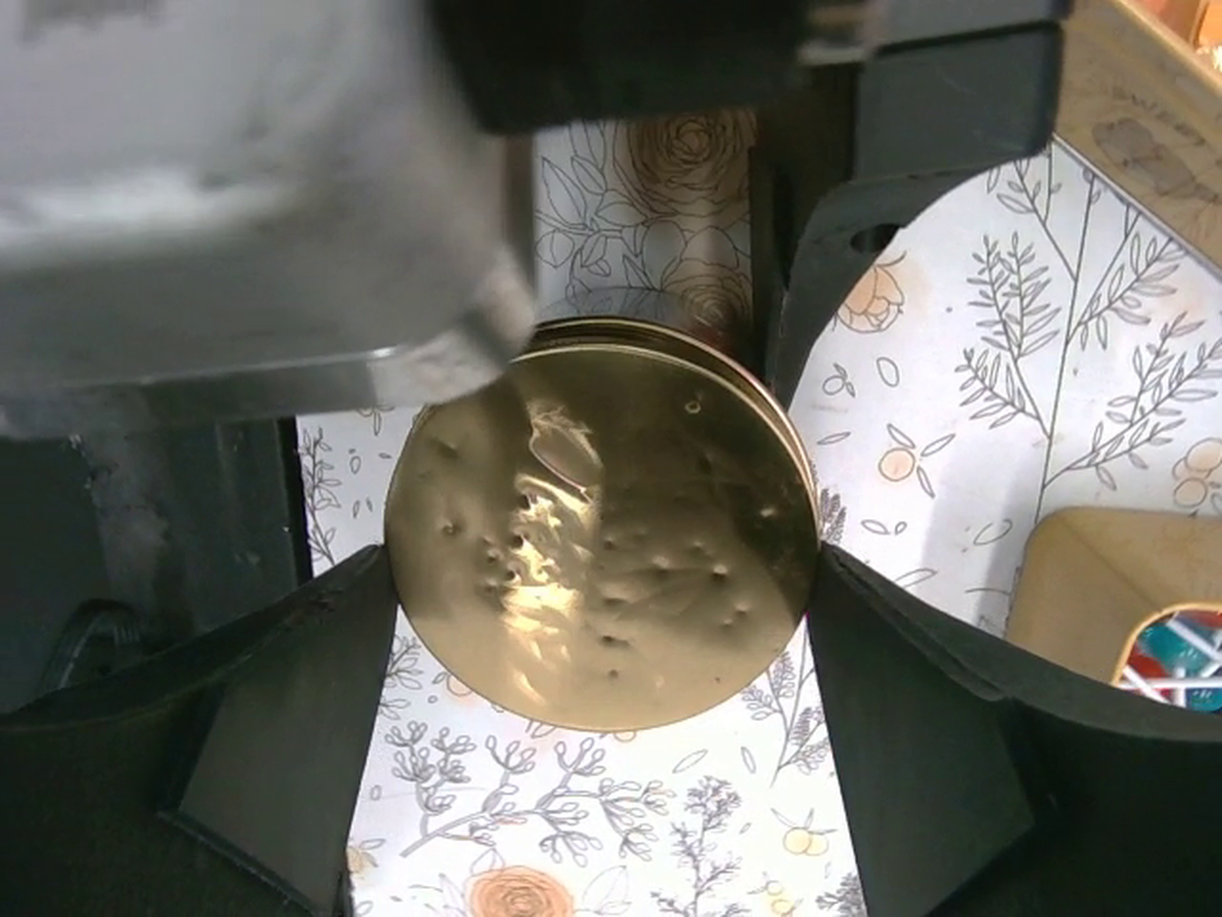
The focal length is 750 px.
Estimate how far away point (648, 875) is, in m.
0.260
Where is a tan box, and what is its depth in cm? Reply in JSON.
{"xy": [1138, 115], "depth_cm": 14.0}
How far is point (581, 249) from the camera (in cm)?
19.0
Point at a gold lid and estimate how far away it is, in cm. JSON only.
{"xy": [604, 530], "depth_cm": 13.9}
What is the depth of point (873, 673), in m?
0.111
